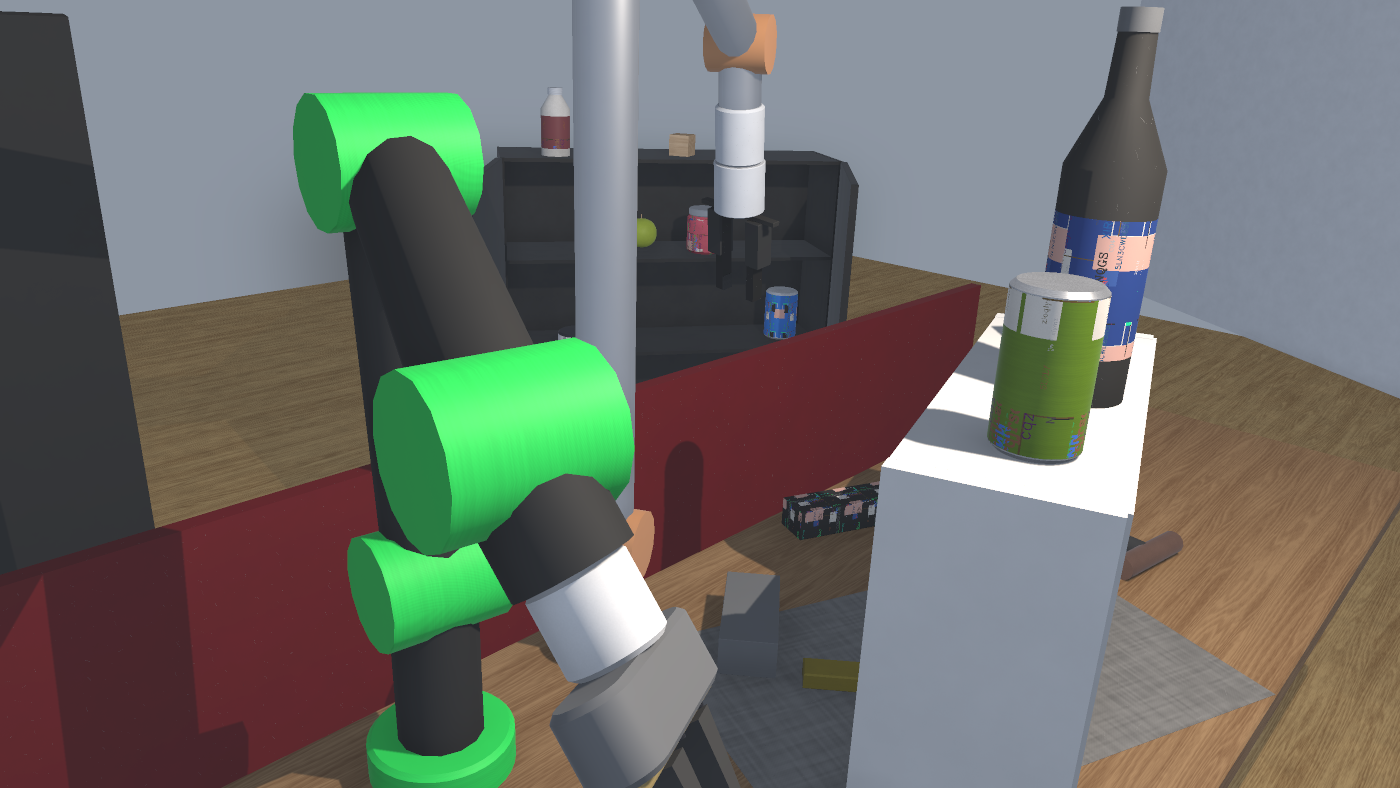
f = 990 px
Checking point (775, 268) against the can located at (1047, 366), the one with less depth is the can located at (1047, 366).
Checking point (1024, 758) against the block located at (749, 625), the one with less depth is point (1024, 758).
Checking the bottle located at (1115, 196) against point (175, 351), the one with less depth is the bottle located at (1115, 196).
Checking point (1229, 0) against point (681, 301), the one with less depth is point (681, 301).
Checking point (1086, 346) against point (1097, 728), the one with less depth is point (1086, 346).
